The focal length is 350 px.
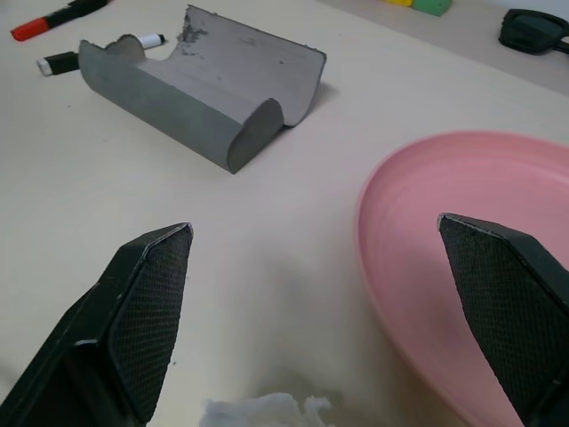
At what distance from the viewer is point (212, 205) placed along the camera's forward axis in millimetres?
207

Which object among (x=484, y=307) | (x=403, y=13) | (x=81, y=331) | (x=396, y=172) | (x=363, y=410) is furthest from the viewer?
(x=403, y=13)

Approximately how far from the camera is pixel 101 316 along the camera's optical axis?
5.9 centimetres

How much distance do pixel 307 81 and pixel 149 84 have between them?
112 millimetres

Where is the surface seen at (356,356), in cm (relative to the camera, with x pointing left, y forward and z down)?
(-3.3, 15.0, 6.2)

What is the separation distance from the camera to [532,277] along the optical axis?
0.213 feet

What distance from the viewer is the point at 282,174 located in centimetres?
22.7

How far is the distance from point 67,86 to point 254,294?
0.253m

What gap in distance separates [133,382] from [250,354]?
0.093 m

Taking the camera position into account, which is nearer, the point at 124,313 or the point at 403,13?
the point at 124,313

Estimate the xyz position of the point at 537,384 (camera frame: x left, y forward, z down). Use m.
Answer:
(-0.047, 0.063, 0.031)

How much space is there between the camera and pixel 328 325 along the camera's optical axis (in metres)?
0.159

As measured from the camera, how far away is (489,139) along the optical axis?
0.233m

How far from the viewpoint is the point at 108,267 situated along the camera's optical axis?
0.228ft

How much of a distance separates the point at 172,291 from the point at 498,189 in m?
0.218

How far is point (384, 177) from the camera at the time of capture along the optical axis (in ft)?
0.693

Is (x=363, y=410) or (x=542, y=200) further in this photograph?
(x=542, y=200)

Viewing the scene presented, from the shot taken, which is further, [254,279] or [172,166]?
[172,166]

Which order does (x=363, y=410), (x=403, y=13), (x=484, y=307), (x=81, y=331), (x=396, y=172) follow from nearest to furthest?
(x=81, y=331)
(x=484, y=307)
(x=363, y=410)
(x=396, y=172)
(x=403, y=13)

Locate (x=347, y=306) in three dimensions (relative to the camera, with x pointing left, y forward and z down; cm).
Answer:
(-3.1, 16.4, 4.4)

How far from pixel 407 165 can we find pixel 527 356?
169 millimetres

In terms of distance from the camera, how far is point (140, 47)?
0.296 m
